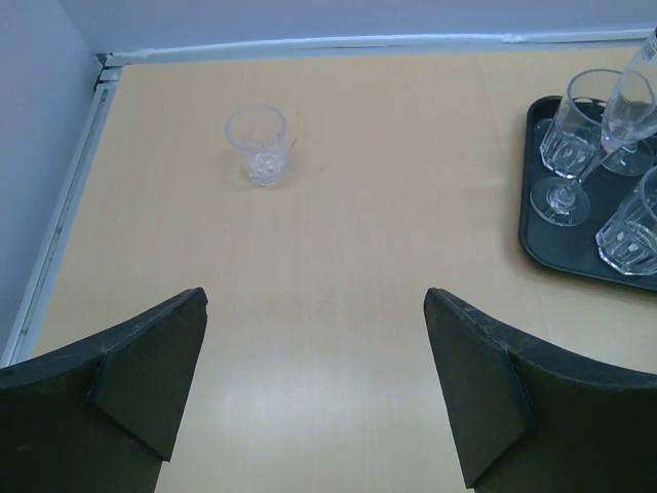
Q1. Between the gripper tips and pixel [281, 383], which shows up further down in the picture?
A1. pixel [281, 383]

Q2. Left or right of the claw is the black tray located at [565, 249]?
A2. right

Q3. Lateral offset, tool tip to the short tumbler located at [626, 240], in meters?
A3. 0.288 to the right

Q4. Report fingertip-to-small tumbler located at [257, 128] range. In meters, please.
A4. 0.371

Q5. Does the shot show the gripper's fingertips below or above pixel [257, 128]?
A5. below

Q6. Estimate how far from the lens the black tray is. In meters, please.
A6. 0.418

